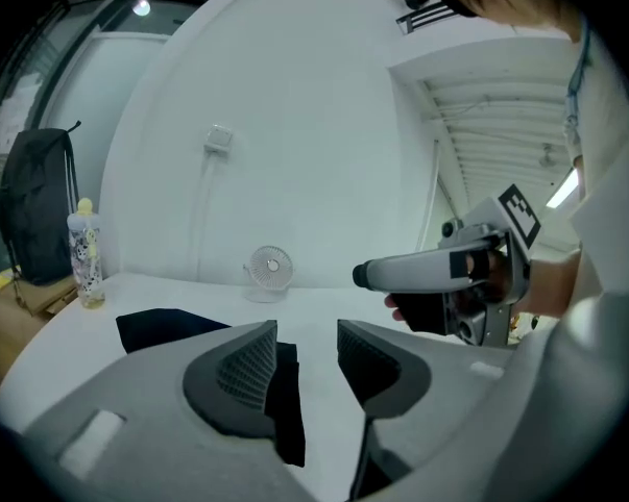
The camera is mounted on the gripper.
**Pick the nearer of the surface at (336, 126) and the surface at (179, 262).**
The surface at (179, 262).

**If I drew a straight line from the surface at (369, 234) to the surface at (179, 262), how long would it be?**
1039 mm.

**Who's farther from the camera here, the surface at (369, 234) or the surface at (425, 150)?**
The surface at (425, 150).

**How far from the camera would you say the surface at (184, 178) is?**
407 mm.

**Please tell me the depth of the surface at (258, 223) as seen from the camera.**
598 mm.

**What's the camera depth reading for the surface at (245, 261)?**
607 mm.

